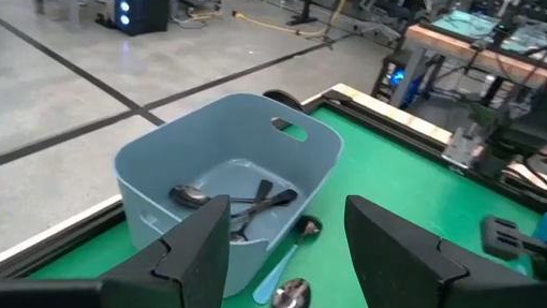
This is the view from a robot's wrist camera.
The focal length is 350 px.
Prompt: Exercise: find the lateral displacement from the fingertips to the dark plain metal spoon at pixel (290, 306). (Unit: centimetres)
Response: right: 2.5 cm

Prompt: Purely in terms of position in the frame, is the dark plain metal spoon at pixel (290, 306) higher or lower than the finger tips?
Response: lower

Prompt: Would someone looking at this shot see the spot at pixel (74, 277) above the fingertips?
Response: no

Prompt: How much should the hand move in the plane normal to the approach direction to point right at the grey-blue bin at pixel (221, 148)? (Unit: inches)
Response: left: 2.6 in and down: 5.0 in

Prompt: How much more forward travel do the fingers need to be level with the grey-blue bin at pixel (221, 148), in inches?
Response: 16.2 in

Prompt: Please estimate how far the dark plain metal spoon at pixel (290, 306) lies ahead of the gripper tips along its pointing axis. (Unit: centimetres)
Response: 19.3 cm

